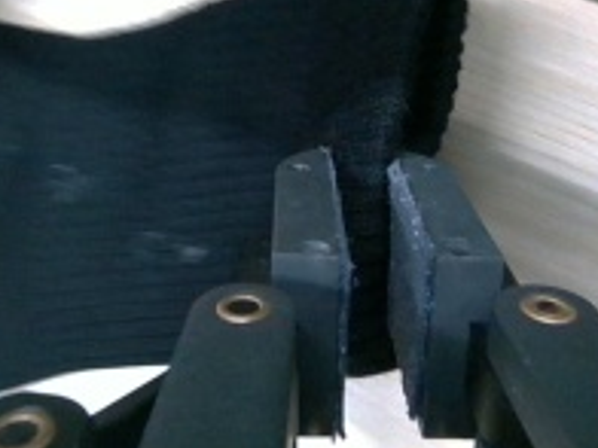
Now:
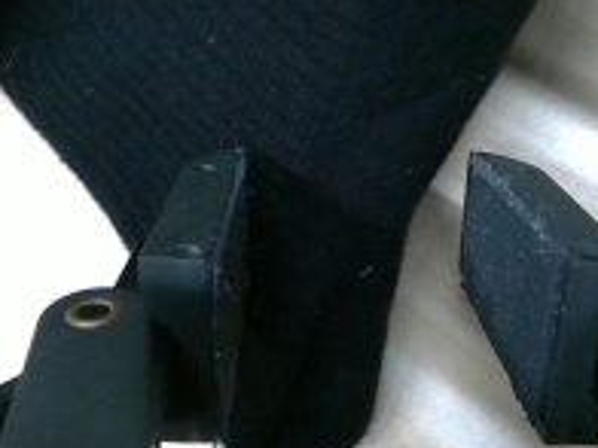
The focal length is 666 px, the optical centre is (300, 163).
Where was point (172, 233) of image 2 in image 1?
on the gripper
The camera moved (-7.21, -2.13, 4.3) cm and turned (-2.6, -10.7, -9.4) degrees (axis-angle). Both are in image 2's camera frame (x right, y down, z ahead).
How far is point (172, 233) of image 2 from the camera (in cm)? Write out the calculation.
Same point in image 1: it moves with the camera, so can't triangulate
Depth by eye ≈ 7.4 cm
